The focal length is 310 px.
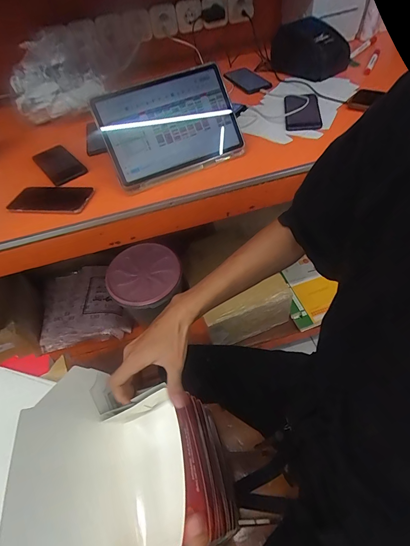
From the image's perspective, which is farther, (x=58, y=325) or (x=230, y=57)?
(x=58, y=325)

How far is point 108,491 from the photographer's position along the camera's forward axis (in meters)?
0.48

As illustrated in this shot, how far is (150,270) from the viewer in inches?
39.90

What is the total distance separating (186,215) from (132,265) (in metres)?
0.51

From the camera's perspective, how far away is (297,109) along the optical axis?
0.67 meters

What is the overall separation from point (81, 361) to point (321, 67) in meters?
1.14

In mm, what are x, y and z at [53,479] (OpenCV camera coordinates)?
(-223, 304, 455)

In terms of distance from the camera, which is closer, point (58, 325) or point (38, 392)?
point (38, 392)

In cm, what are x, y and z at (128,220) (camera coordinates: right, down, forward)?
(-13.7, -9.4, 55.7)

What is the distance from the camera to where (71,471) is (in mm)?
473

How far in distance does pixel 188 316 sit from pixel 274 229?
0.19 metres

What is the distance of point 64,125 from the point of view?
79.7cm

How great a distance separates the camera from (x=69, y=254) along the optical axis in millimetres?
579

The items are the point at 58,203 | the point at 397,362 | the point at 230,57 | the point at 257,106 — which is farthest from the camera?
the point at 230,57

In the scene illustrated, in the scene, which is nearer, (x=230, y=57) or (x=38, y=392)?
(x=38, y=392)

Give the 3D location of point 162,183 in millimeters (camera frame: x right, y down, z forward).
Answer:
(-80, -169, 582)

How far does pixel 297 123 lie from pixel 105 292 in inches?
32.83

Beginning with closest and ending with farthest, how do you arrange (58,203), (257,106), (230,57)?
(58,203) < (257,106) < (230,57)

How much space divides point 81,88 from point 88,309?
26.86 inches

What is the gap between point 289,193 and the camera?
600 mm

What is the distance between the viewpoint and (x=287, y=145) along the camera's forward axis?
636 millimetres

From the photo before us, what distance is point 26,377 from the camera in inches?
20.53

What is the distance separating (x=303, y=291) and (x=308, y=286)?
1.08 inches
